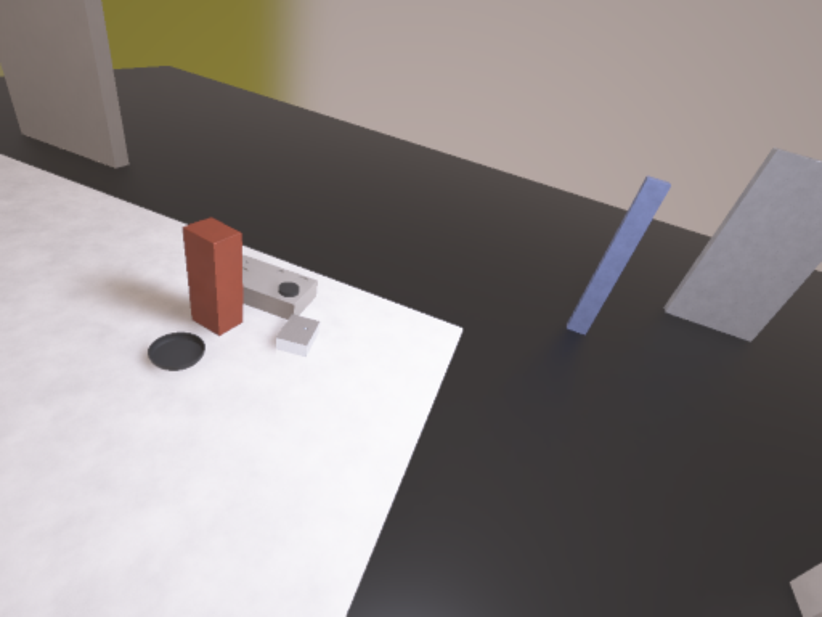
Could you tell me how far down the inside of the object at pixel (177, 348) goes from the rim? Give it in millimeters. Approx. 13 mm
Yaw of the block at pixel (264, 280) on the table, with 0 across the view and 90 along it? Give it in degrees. Approx. 16°
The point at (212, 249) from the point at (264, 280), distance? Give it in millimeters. Approx. 200 mm
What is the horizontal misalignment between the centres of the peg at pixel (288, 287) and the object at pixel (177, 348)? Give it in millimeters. Approx. 227 mm
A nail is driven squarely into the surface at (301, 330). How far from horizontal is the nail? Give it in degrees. Approx. 90°
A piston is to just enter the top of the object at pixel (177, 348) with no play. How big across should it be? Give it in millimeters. Approx. 82 mm
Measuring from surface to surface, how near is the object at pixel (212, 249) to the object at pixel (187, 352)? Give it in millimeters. Approx. 33 mm
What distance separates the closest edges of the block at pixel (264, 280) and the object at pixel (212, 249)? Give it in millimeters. Approx. 34 mm
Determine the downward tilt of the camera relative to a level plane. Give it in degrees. Approx. 35°
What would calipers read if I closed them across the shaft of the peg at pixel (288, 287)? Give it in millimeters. Approx. 41 mm
